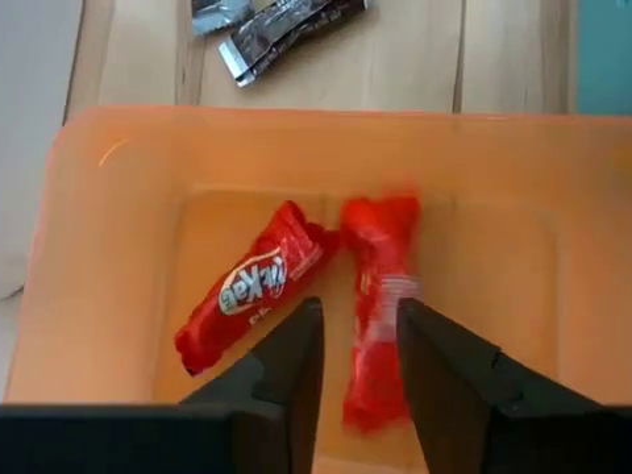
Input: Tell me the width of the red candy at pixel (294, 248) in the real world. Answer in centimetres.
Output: 2.2
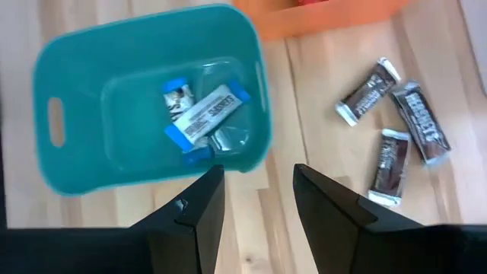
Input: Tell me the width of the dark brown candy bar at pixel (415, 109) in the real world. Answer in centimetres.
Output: 2.7
